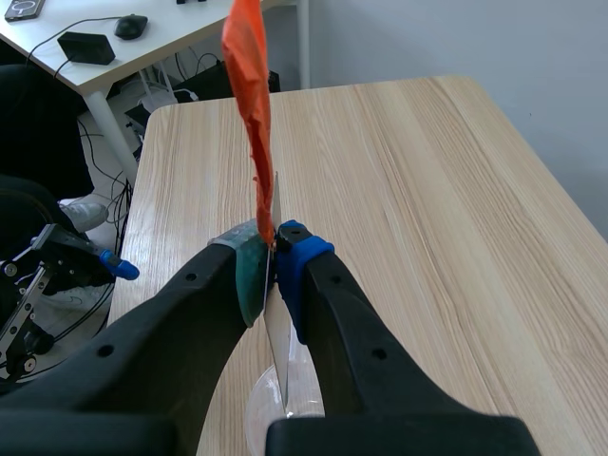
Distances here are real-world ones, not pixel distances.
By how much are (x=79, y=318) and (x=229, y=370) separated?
966mm

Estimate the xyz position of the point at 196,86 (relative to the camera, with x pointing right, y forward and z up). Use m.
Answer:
(-0.363, 1.178, 0.443)

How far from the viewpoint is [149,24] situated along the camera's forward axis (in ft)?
2.955

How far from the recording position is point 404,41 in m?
1.052

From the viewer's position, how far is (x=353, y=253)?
1.520 feet

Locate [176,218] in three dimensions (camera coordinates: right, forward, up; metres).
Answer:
(-0.183, 0.508, 0.010)

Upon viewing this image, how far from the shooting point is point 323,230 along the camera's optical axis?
19.23 inches

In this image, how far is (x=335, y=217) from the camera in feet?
1.643

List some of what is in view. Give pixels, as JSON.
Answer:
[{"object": "orange-red strip", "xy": [249, 105]}]

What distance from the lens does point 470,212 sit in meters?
0.498

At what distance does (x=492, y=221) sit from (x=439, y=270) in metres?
0.112

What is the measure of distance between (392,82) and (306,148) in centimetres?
24.8

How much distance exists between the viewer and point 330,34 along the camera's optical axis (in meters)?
1.274

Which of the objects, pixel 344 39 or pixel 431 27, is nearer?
pixel 431 27

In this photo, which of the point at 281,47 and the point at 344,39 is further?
the point at 281,47

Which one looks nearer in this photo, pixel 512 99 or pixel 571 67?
pixel 571 67

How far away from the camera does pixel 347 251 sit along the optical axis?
1.528ft

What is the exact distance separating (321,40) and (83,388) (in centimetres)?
144.2
